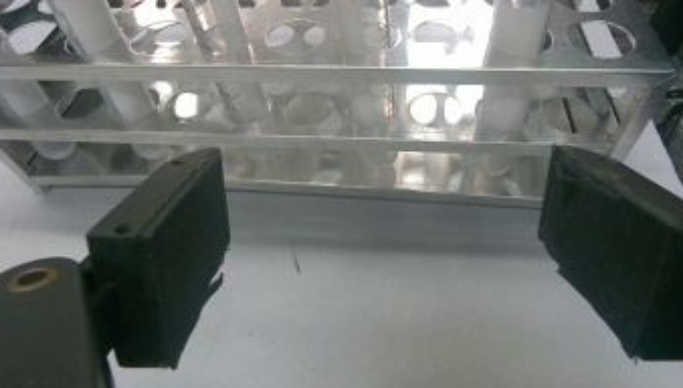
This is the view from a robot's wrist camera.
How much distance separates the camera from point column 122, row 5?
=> Roughly 16.1 centimeters.
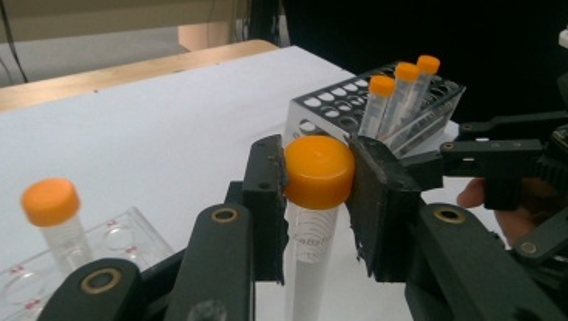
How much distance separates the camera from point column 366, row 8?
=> Roughly 120.3 centimeters.
